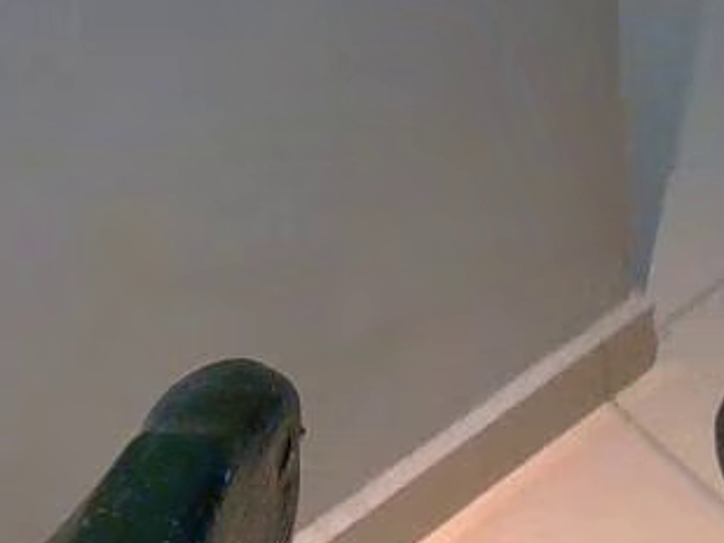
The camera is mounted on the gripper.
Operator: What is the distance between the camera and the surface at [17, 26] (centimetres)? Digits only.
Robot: 43.2
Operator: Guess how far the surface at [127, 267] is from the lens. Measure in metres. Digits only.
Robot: 0.527
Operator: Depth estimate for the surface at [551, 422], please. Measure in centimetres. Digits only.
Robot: 83.2
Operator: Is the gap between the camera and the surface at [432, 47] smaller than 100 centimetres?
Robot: Yes.
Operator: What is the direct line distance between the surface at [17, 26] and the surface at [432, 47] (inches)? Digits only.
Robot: 8.7
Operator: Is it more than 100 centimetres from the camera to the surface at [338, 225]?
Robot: No.
